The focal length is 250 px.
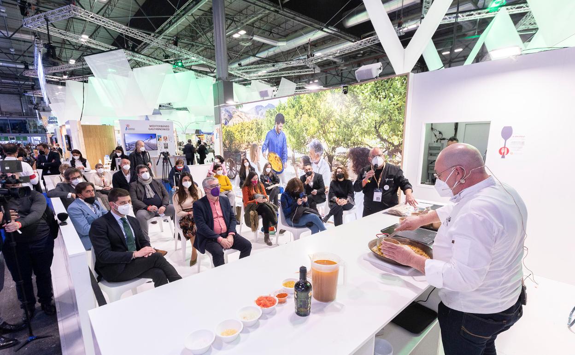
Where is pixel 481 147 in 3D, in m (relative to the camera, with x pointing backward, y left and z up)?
(-4.49, -3.42, 0.53)

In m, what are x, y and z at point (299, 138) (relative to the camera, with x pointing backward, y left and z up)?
(-5.77, -0.28, 0.88)

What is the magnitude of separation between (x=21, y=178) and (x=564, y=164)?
18.7 feet

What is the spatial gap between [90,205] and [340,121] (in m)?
4.12

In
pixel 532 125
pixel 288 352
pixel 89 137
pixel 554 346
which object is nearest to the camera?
pixel 288 352

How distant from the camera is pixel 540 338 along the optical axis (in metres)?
2.24

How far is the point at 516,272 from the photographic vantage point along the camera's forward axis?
120 cm

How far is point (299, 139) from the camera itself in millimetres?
5785

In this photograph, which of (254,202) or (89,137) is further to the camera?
(89,137)

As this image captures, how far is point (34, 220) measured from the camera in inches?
89.9

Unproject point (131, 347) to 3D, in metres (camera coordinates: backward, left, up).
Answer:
(-0.99, 0.61, -0.66)

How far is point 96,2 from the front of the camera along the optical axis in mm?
6805

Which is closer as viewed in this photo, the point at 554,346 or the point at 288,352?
the point at 288,352

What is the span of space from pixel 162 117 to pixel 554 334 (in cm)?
1879

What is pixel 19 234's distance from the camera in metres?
2.31

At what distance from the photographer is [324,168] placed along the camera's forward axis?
5.36 metres

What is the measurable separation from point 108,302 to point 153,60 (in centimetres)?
946

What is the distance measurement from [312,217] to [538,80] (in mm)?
3250

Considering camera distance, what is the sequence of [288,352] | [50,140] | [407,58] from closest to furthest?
[288,352]
[407,58]
[50,140]

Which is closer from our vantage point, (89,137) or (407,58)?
(407,58)

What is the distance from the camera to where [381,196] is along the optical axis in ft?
11.3

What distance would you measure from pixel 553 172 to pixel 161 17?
9.15 meters

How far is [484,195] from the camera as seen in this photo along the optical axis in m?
1.14
